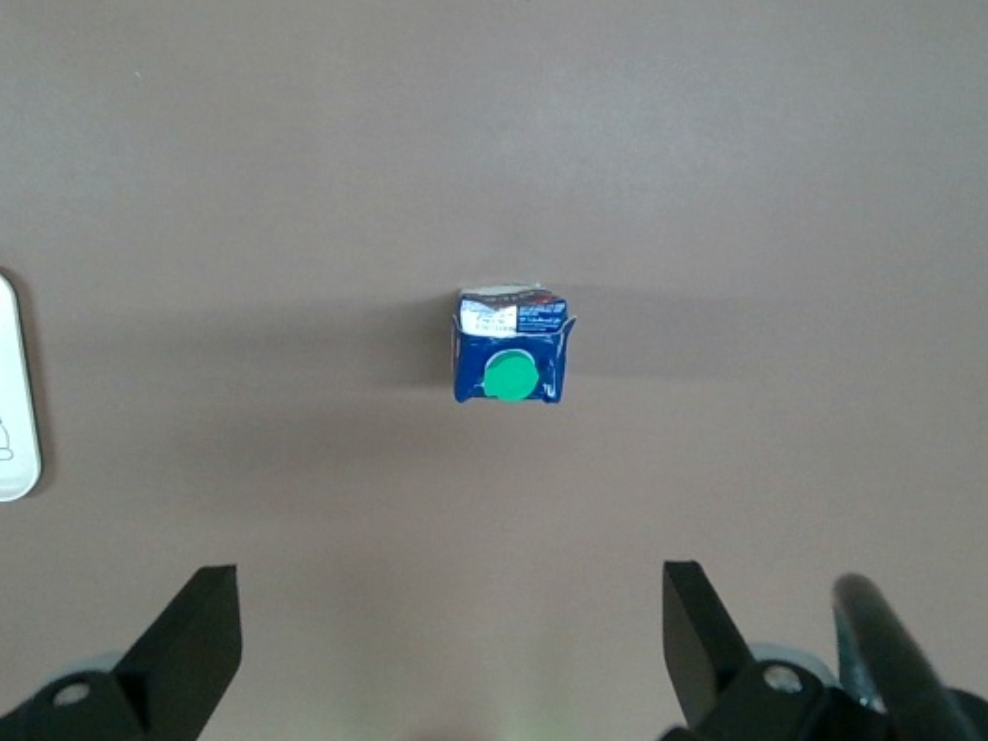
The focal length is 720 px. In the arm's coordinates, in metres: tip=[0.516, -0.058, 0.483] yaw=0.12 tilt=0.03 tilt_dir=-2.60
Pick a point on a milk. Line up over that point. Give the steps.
Milk: pixel (511, 346)
Spot straight below the gripper: (490, 350)
Offset right in the picture ≈ 0.013 m
Offset up in the picture ≈ 0.002 m
Picture right, in the arm's axes = (cos(yaw), sin(yaw)) = (cos(0.12), sin(0.12)) = (0.993, 0.120)
Picture up, in the arm's axes = (-sin(yaw), cos(yaw)) = (-0.120, 0.993)
Move = offset right * picture right + offset up * picture up = 0.013 * (0.993, 0.120) + 0.002 * (-0.120, 0.993) = (0.013, 0.004) m
Target = tip + move = (0.516, -0.058) + (0.013, 0.004) = (0.529, -0.054) m
Distance to move = sqrt(0.013^2 + 0.004^2) = 0.014 m
Lined up to begin with (within 0.02 m)? 0.014 < 0.02, so yes
